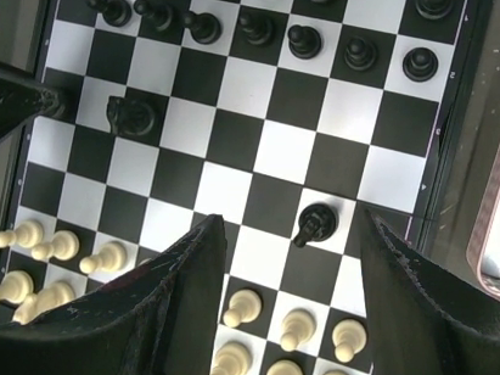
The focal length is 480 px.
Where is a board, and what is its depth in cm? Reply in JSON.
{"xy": [265, 133], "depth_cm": 31.7}
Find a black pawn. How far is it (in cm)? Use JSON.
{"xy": [114, 9], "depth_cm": 32.7}
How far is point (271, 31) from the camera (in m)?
0.314
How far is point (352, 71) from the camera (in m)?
0.304
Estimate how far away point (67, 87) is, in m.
0.351
